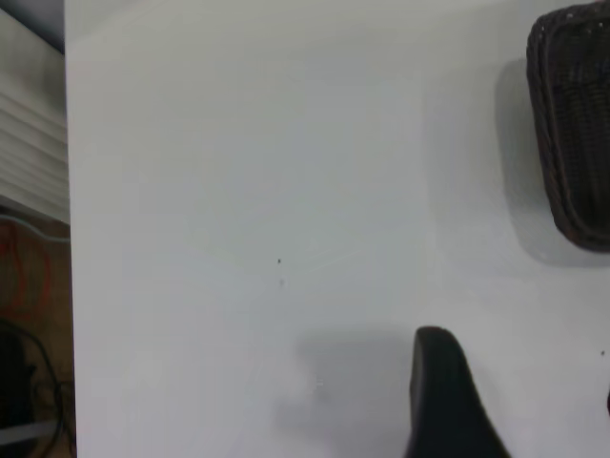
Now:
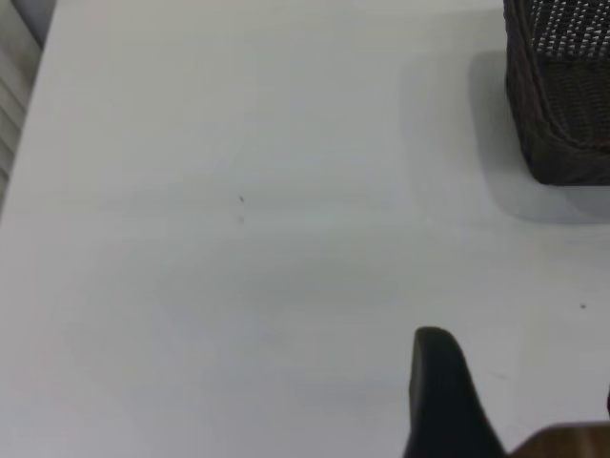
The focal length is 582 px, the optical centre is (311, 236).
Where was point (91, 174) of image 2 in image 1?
[136, 242]
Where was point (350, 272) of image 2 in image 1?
[382, 330]
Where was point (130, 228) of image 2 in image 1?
[180, 297]
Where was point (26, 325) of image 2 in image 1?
[110, 396]
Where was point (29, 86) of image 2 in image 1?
[57, 106]
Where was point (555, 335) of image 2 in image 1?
[573, 384]
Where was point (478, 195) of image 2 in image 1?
[503, 239]
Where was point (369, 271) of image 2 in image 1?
[399, 328]
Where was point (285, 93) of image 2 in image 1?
[305, 134]
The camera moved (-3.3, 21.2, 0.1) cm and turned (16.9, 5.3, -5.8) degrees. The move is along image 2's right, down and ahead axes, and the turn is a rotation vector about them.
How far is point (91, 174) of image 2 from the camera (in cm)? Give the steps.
In image 1: (136, 242)
Lens distortion: small
Corrected for the turn = (136, 242) rotated by (-16.9, -5.3, 5.8) degrees = (57, 400)
Shift in y = 400 - 174 = 226 px
Pixels from centre = 400 - 236 = 164 px
Depth = (focal length × move down - pixels from centre × move ahead) / shift = (582 × 21.2 - 164 × 0.1) / 226 = (12338.4 - 16.4) / 226 = 12322 / 226 = 54.5 cm
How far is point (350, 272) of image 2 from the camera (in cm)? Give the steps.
In image 1: (382, 330)
Lens distortion: small
Corrected for the turn = (382, 330) rotated by (-16.9, -5.3, 5.8) degrees = (312, 524)
Shift in y = 524 - 272 = 252 px
Pixels from centre = 524 - 236 = 288 px
Depth = (focal length × move down - pixels from centre × move ahead) / shift = (582 × 21.2 - 288 × 0.1) / 252 = (12338.4 - 28.8) / 252 = 12309.6 / 252 = 48.8 cm
